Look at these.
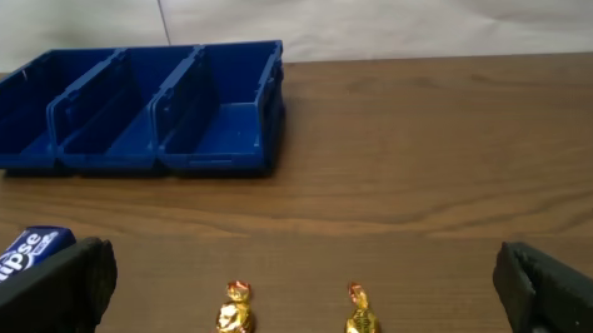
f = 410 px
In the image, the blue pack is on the left.
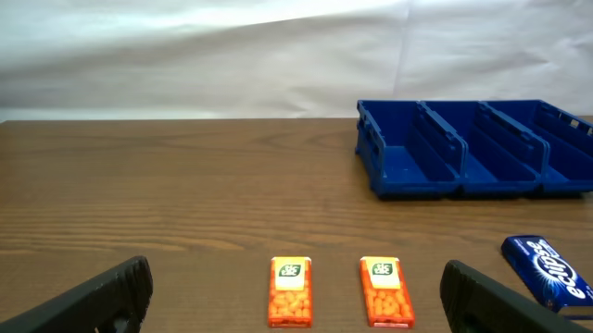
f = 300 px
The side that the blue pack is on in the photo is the right.
